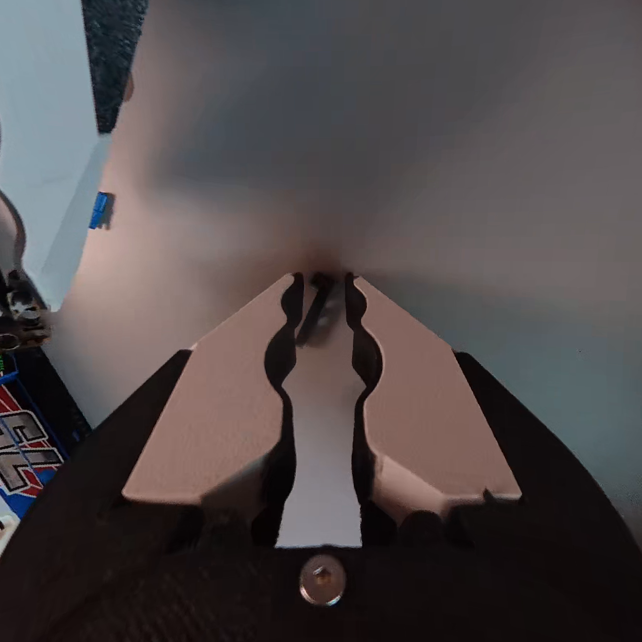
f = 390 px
Looking through the camera, the spot at pixel x=638, y=83 is about 127 mm away.
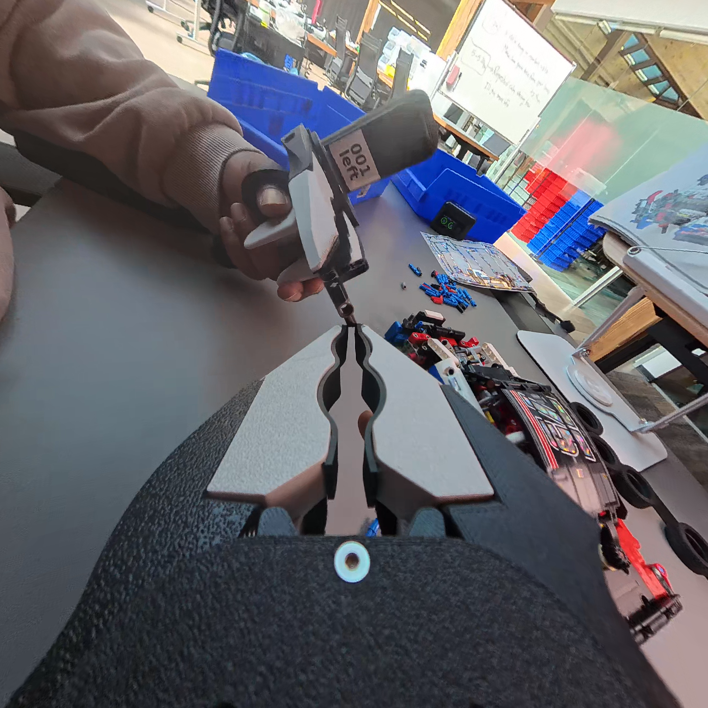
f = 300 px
Looking through the camera, the spot at pixel x=670, y=71 is about 3449 mm away.
